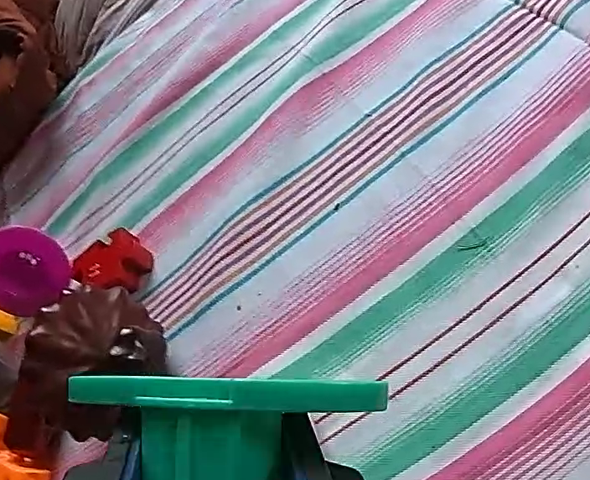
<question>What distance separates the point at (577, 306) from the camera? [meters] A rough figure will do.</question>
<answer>~0.15 m</answer>
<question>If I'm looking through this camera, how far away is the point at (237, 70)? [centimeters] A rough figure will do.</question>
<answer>~29 cm</answer>
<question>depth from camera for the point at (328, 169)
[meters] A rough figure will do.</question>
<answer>~0.23 m</answer>
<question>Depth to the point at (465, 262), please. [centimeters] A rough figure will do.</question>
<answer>~18 cm</answer>
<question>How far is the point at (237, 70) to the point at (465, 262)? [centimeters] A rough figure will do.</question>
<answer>~18 cm</answer>
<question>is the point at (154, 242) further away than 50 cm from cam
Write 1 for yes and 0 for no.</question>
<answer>0</answer>
